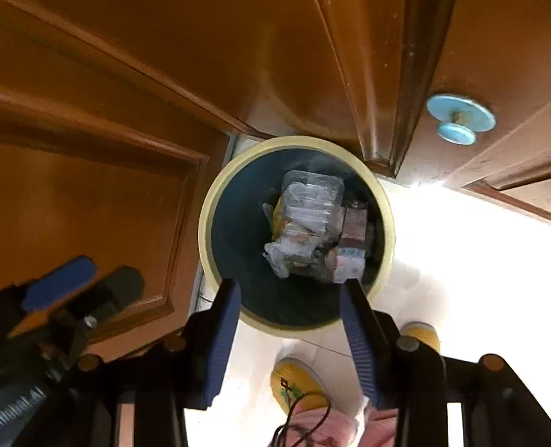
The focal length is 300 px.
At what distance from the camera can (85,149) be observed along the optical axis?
28.8cm

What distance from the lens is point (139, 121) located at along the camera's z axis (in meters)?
0.350

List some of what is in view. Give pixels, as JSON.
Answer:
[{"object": "small brown-and-white carton", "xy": [353, 235]}]

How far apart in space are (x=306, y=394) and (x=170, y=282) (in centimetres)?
35.5

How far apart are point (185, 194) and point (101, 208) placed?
0.577 ft

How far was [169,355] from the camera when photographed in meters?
0.078

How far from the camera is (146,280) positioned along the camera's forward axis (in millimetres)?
460

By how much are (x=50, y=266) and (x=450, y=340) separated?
686mm

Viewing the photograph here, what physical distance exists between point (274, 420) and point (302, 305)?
1.319 ft

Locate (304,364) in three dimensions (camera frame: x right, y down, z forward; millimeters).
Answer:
(61, 308, 600)

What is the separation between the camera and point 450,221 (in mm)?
503

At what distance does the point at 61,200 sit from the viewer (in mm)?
278

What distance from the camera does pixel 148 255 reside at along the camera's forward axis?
449 millimetres

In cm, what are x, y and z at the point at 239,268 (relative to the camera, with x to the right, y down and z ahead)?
(-5.5, 6.9, 45.9)

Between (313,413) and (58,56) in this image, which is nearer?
(58,56)

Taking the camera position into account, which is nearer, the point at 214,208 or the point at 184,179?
the point at 214,208

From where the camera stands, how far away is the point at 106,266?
36.8 centimetres

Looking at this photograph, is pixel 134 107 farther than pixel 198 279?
No
